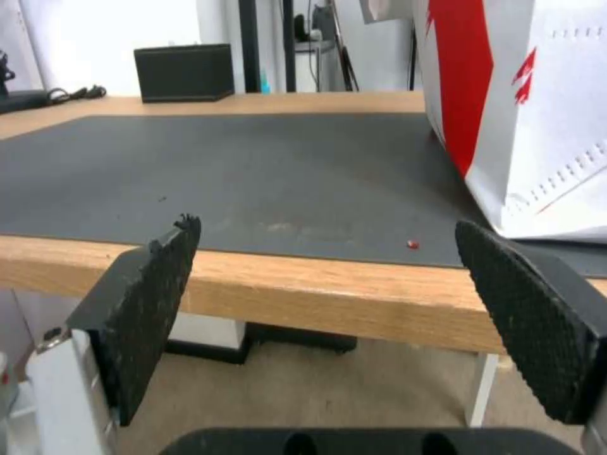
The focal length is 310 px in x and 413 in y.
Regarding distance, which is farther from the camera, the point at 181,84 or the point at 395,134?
the point at 181,84

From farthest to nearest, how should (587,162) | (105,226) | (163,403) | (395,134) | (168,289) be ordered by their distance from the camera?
(163,403)
(395,134)
(105,226)
(587,162)
(168,289)

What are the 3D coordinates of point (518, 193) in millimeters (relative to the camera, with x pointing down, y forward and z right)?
(-17, 219, 152)

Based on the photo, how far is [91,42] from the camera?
894 millimetres

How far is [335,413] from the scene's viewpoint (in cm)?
102.2

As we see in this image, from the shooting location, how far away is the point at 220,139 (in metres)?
0.487

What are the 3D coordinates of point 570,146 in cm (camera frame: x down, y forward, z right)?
(-3.9, 20.2, 17.5)

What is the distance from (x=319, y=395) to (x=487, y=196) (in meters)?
0.958

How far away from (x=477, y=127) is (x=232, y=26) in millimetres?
975

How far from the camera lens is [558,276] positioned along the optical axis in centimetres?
8.6

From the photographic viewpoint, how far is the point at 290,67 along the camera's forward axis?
1.501 meters

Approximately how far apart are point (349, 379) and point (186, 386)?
594mm

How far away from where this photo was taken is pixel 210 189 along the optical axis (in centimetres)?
34.1

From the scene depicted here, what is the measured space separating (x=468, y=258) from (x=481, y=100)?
14.9cm

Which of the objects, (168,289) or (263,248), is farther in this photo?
(263,248)

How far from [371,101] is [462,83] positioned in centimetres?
44.3

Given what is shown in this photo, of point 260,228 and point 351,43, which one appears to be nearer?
point 260,228

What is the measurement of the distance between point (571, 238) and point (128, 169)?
46.7cm

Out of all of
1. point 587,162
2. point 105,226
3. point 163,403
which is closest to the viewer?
point 587,162

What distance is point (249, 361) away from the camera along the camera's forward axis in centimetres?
119.1

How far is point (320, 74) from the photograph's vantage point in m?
1.996

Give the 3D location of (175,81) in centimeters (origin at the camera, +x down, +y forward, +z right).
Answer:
(-26.3, 75.2, -31.7)

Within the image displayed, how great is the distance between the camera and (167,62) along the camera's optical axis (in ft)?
2.424
